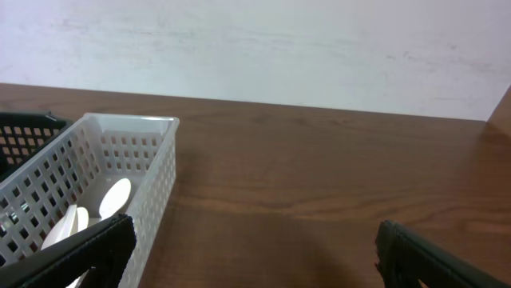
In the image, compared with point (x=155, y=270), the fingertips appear higher.
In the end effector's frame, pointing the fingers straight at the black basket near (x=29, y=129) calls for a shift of 31 cm left and 6 cm down.
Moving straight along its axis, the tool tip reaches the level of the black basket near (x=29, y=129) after 25 cm.
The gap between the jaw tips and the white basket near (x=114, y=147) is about 31 cm.
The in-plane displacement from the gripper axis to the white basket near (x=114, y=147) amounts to 19 cm left and 8 cm down.
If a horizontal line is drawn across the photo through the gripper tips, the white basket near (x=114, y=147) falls above it.
